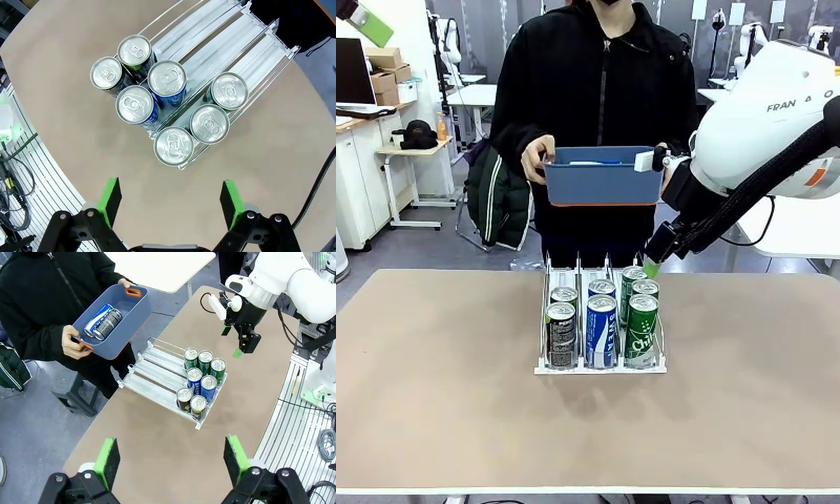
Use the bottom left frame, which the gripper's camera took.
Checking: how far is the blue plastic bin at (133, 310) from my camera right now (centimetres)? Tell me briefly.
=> Its depth is about 63.4 cm.
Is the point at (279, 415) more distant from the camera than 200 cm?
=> no
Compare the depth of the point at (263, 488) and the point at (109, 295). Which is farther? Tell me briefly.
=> The point at (109, 295).
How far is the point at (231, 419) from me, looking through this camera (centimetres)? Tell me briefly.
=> It's about 69.9 cm away.
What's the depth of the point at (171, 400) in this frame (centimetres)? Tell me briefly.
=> Roughly 76.0 cm from the viewpoint.
